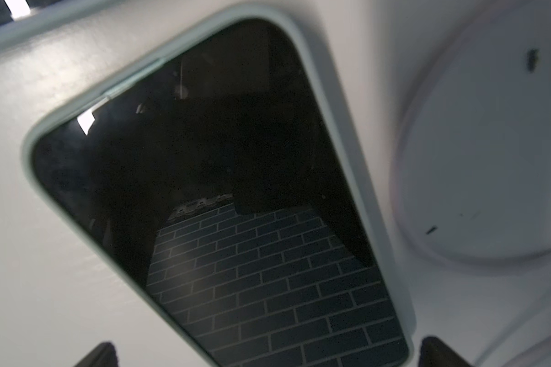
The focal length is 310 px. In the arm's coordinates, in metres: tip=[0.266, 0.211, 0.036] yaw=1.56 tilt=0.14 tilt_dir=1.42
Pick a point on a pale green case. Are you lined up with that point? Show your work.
Pale green case: pixel (221, 200)
Spot straight below the gripper: (253, 287)
Error right in the image ≈ -0.010 m
Error up in the image ≈ 0.036 m
Image right, in the arm's axes = (cos(yaw), sin(yaw)) = (cos(1.56), sin(1.56)) = (0.011, 1.000)
Image up, in the arm's axes = (-sin(yaw), cos(yaw)) = (-1.000, 0.011)
Move = error right × image right + error up × image up = -0.010 × (0.011, 1.000) + 0.036 × (-1.000, 0.011) = (-0.036, -0.010) m
Goal = tip + move = (0.266, 0.211) + (-0.036, -0.010) = (0.230, 0.201) m
Distance to move = √((-0.036)² + (-0.010)²) = 0.037 m
Lined up (within 0.02 m)? 0.037 ≥ 0.02, so no
